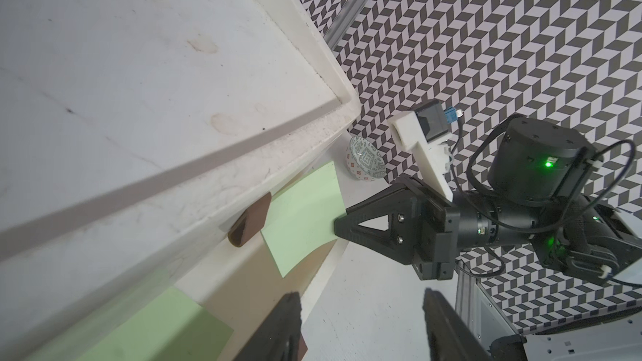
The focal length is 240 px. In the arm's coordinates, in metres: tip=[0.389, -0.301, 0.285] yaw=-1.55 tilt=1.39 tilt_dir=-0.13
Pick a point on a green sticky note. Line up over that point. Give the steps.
Green sticky note: at (306, 207)
Spot straight below the gripper: (318, 318)
Error right in the picture ≈ 0.013 m, ignoring height (the point only appears left of the landing spot because of the viewpoint)
Error up in the picture ≈ 0.102 m
Picture right, in the arm's axes = (cos(yaw), sin(yaw)) = (cos(-1.55), sin(-1.55)) = (0.021, -1.000)
Picture up, in the arm's axes = (-sin(yaw), cos(yaw)) = (1.000, 0.021)
Move = error right · picture right + error up · picture up = 0.013 · (0.021, -1.000) + 0.102 · (1.000, 0.021) = (0.102, -0.011) m
New position = tip + move = (0.389, -0.301) + (0.102, -0.011) = (0.491, -0.312) m
Length of the move = √(0.102² + (-0.011)²) = 0.103 m
Lined up to begin with (within 0.02 m)? 0.103 ≥ 0.02, so no
